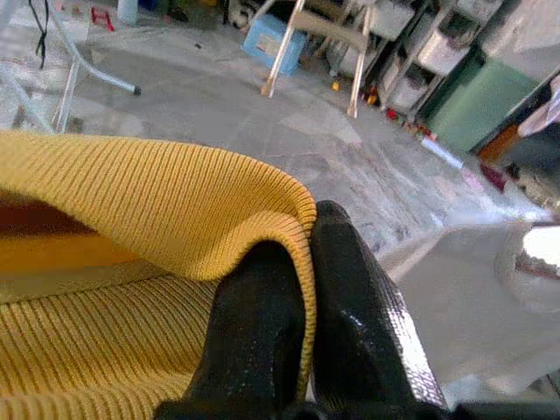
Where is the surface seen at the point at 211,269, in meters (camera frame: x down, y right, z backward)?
(0.013, -0.014, -0.074)

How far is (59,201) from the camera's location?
62mm

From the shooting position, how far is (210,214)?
0.245ft

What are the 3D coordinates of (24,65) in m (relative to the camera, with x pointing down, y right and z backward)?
(-0.444, -0.815, -1.131)

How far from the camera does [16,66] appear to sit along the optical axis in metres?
1.113

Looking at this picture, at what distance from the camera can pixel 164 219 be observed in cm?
7.1

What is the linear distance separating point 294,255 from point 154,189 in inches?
1.19

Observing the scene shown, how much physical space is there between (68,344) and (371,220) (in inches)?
51.93

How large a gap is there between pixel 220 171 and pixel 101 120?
121.4 centimetres

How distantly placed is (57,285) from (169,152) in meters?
0.044

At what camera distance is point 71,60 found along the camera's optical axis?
1.231 metres

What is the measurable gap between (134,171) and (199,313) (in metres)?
0.041

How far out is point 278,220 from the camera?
0.066 meters

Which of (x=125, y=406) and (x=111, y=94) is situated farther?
(x=111, y=94)

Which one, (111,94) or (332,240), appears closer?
(332,240)

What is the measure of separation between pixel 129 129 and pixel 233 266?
1202 mm

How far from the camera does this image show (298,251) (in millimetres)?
62

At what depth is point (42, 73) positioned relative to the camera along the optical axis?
114.4cm

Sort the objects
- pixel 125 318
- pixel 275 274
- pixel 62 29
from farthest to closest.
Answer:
pixel 62 29 > pixel 125 318 > pixel 275 274

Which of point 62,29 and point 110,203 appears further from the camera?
point 62,29

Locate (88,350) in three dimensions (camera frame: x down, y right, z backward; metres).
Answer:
(0.031, -0.041, -0.076)

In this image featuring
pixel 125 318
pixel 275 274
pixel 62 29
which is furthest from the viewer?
pixel 62 29

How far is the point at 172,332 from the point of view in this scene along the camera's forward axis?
3.31 inches
